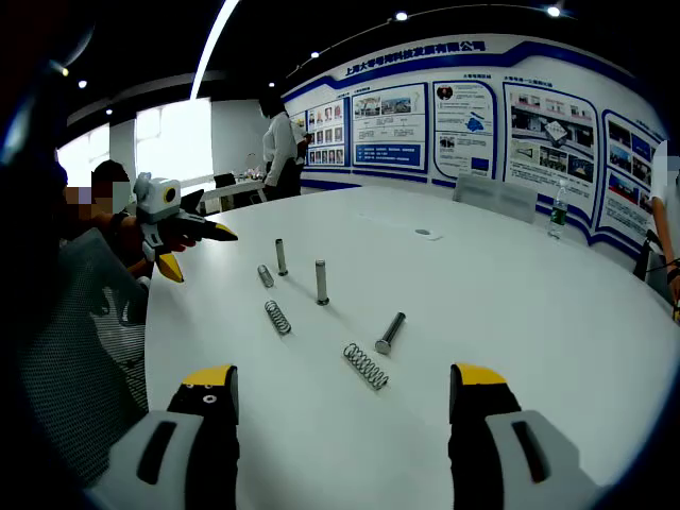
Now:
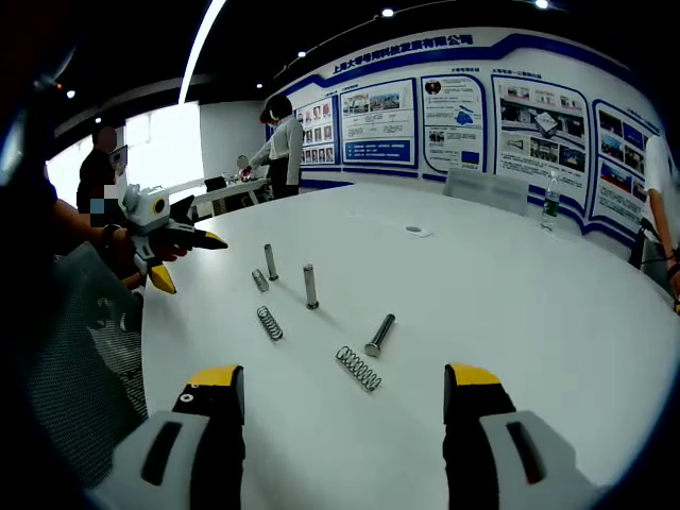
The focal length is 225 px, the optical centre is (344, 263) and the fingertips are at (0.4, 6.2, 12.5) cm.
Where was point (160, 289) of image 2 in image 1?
[168, 277]
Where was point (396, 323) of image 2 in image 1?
[405, 322]
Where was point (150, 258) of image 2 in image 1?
[158, 246]
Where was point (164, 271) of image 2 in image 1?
[172, 259]
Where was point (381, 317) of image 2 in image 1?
[392, 315]
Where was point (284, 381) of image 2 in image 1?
[289, 377]
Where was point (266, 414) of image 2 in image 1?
[265, 412]
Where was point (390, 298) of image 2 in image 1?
[399, 297]
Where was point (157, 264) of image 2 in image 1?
[166, 252]
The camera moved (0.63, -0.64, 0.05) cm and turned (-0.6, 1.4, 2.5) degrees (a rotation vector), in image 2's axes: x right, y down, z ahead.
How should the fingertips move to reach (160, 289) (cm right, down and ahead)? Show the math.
In image 1: (168, 277)
Lens distortion: too large to triangulate
Depth: about 20.1 cm
Right of the camera: about -21.8 cm
Down from the camera: about 3.2 cm
Offset = (right, down, depth) - fingertips = (-21.8, 3.2, 20.1) - (0.4, 6.2, 12.5) = (-22.2, -3.0, 7.6) cm
Is that point where the fingertips would close? no
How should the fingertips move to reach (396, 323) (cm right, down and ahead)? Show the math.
In image 1: (405, 322)
Lens distortion: small
With the camera's turn undone = (405, 322) rotated by (0.6, -1.4, -2.5) degrees = (401, 317)
Shift in y = 317 - 323 = -6 px, too small to triangulate
Depth: about 25.1 cm
Right of the camera: about 6.1 cm
Down from the camera: about 7.1 cm
Offset = (right, down, depth) - fingertips = (6.1, 7.1, 25.1) - (0.4, 6.2, 12.5) = (5.7, 0.9, 12.6) cm
Is that point where the fingertips would close? no
